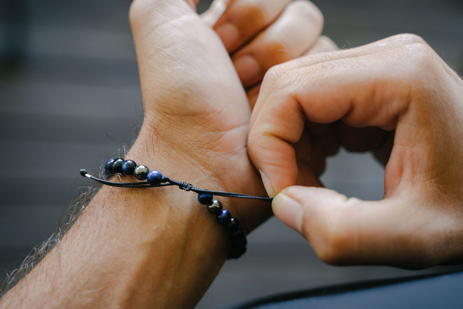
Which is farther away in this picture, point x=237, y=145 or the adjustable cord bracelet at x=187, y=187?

Point x=237, y=145 is deeper.

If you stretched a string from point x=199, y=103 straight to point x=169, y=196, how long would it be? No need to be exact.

Roughly 2 inches.

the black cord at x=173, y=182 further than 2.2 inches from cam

yes

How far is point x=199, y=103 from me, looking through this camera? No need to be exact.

About 6 inches from the camera.

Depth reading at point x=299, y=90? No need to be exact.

Roughly 5 inches from the viewpoint.

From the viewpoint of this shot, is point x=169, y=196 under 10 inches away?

yes

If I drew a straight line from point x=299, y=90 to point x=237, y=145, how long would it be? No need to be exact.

They're about 2 inches apart.

